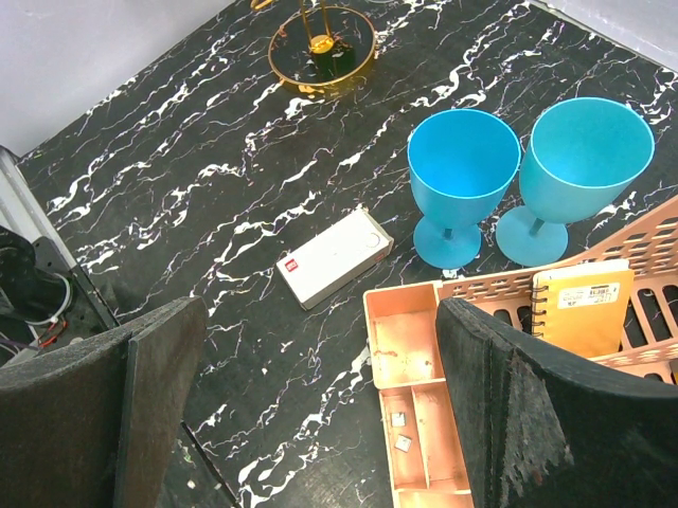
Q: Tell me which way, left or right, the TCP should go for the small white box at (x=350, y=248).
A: right
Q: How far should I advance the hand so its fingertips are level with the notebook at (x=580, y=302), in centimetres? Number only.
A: 11.1
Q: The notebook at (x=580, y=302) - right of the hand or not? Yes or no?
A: Yes.
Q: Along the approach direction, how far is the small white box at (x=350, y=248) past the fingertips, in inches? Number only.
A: 8.2
